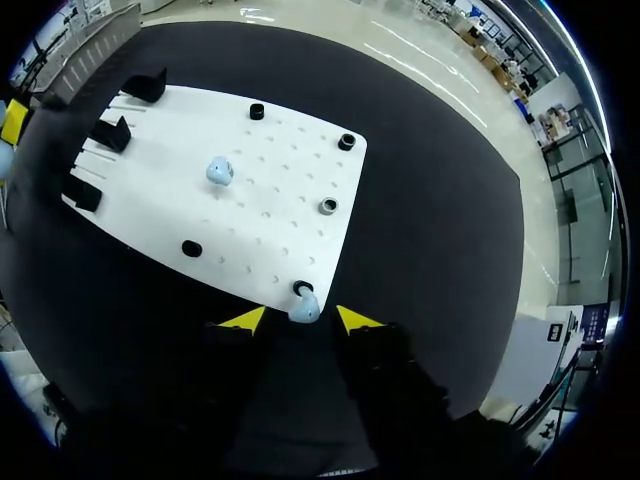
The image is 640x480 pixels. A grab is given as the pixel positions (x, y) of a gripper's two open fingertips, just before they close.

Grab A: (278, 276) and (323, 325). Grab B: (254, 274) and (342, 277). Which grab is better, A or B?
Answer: A

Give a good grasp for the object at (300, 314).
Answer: [[269, 295], [328, 300]]

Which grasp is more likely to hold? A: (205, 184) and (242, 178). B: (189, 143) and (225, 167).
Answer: A

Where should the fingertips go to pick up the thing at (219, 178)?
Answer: [[199, 194], [246, 171]]

